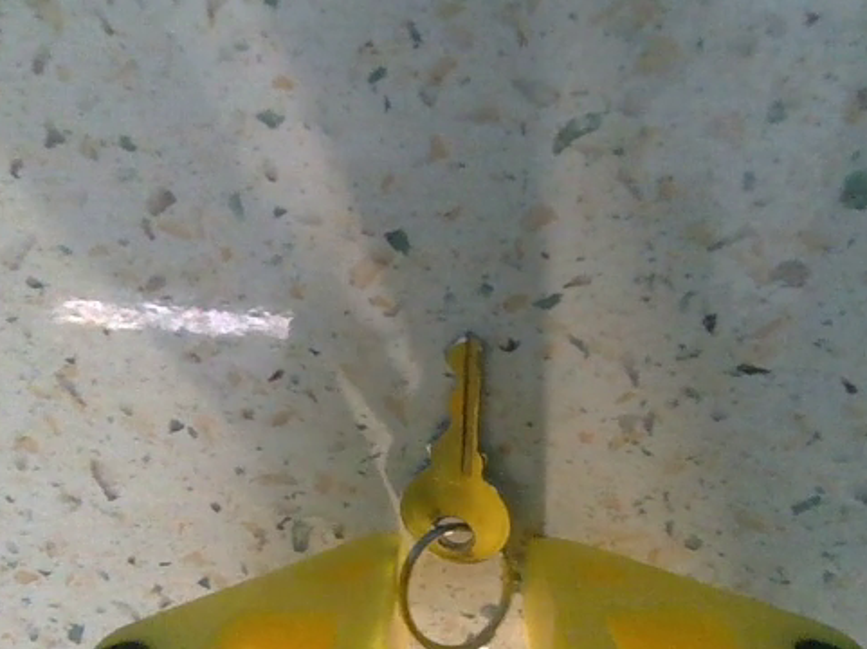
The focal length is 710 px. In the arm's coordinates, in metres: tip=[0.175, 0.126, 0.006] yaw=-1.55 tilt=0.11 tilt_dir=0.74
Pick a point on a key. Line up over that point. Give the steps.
Key: at (449, 489)
Where the gripper would land: (465, 568)
Gap right in the picture ≈ -0.002 m
Gap up in the picture ≈ 0.016 m
Picture right, in the arm's axes = (cos(yaw), sin(yaw)) = (cos(-1.55), sin(-1.55)) = (0.021, -1.000)
Picture up, in the arm's axes = (-sin(yaw), cos(yaw)) = (1.000, 0.021)
Move = gap right · picture right + gap up · picture up = -0.002 · (0.021, -1.000) + 0.016 · (1.000, 0.021) = (0.016, 0.002) m
Target = tip + move = (0.175, 0.126) + (0.016, 0.002) = (0.191, 0.128) m
Distance to move = √(0.016² + 0.002²) = 0.016 m
Already lined up (within 0.02 m)? 0.016 < 0.02, so yes
